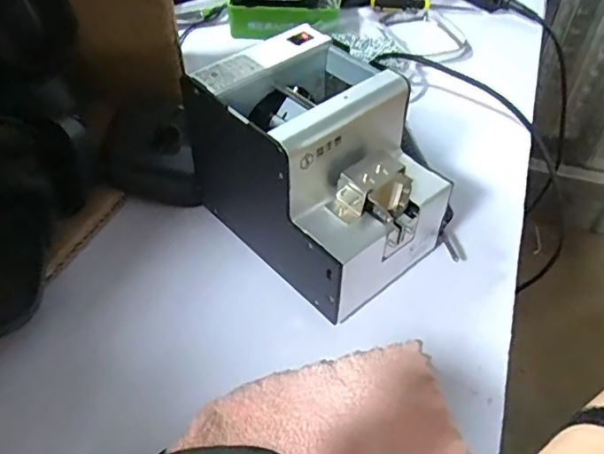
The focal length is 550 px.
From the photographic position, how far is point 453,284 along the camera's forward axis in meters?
0.459

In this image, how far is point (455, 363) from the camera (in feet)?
1.368

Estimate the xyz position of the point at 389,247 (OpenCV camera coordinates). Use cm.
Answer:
(6.5, 1.5, 40.9)

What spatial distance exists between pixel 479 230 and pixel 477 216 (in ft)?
0.046

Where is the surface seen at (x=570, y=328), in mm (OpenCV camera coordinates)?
(578, 218, 1182)

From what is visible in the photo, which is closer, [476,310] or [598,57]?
[476,310]

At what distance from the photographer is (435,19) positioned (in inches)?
27.94

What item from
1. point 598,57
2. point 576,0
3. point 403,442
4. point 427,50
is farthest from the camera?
point 598,57

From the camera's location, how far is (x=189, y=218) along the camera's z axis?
48.8 cm

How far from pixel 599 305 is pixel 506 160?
2.577ft

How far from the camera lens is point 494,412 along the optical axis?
15.09 inches

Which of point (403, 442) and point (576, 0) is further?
point (576, 0)

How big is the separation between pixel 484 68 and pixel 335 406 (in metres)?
0.673

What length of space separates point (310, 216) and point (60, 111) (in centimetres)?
26.1

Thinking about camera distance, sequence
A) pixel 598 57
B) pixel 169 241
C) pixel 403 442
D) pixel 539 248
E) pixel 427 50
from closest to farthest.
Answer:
1. pixel 403 442
2. pixel 169 241
3. pixel 427 50
4. pixel 598 57
5. pixel 539 248

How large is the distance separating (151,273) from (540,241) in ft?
3.576

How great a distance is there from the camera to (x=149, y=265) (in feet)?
1.519

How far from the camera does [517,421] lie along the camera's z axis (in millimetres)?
1005

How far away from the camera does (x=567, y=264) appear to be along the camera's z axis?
4.074 feet

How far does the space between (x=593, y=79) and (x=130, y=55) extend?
0.975 meters

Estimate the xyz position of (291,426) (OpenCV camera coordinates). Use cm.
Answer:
(-0.7, 13.4, 37.2)

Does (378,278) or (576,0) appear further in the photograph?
(576,0)

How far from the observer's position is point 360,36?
2.258 ft
